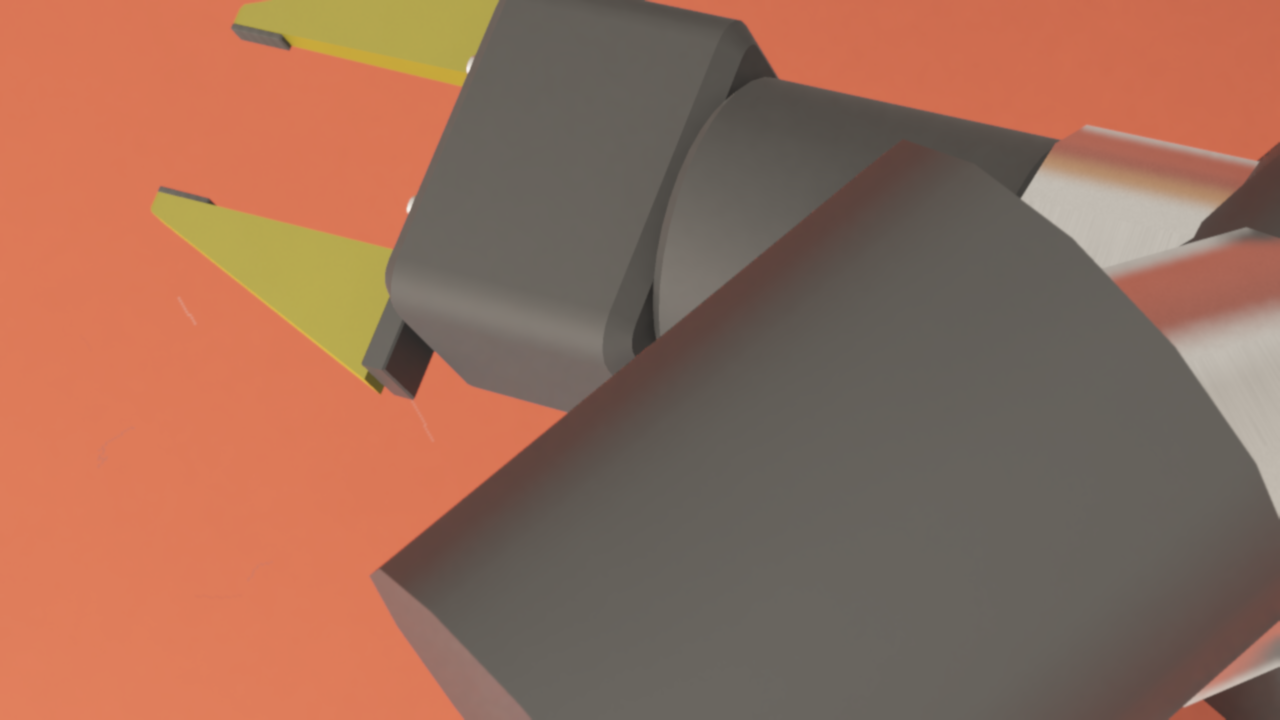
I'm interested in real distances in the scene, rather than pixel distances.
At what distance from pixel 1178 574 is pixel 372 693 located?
400 mm

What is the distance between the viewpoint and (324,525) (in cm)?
85.7

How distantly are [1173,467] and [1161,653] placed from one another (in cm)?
3.1

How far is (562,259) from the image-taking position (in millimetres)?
641

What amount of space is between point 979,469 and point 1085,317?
0.029m

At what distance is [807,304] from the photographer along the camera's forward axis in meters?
0.484

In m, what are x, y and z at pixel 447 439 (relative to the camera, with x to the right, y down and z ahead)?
(-0.053, 0.022, 0.865)

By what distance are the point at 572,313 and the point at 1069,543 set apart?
7.39 inches

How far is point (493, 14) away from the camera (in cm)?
67.5

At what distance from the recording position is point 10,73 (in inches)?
35.27

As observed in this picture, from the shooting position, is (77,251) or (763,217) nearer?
(763,217)

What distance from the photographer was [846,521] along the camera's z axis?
46.5cm

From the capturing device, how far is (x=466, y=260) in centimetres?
64.9

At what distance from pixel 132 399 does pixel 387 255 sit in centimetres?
20.4

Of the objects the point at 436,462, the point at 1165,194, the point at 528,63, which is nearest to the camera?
the point at 1165,194

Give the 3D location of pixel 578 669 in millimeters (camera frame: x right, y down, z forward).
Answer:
(-9, 45, 458)

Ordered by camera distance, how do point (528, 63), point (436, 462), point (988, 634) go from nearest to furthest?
point (988, 634)
point (528, 63)
point (436, 462)

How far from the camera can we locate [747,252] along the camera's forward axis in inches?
24.58

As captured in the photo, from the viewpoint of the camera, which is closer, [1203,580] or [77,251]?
[1203,580]

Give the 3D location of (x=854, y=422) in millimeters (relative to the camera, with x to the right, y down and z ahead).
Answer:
(32, 9, 469)

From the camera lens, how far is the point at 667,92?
0.649 meters

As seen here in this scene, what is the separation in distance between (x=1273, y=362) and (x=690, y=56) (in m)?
0.164
